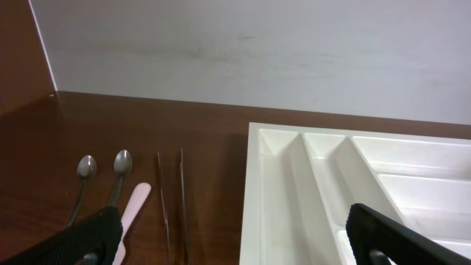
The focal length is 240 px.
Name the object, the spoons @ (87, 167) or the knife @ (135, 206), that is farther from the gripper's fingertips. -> spoons
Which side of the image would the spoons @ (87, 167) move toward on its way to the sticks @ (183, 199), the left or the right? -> right
